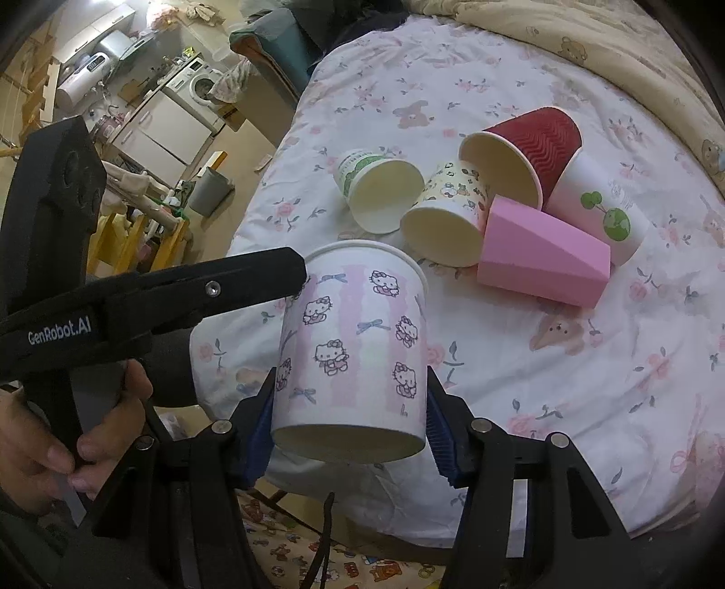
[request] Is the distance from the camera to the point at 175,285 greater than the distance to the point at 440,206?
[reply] no
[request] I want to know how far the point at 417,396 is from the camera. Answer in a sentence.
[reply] Measured from the camera, the point at 417,396 is 8.6 centimeters away.
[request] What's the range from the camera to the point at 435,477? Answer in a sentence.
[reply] The z-distance from the camera to the point at 435,477 is 15.7 centimeters.
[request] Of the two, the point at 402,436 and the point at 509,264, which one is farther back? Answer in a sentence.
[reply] Of the point at 402,436 and the point at 509,264, the one sitting further away is the point at 509,264.
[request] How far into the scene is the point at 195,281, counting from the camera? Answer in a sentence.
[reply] The distance from the camera to the point at 195,281 is 7.3 centimeters.
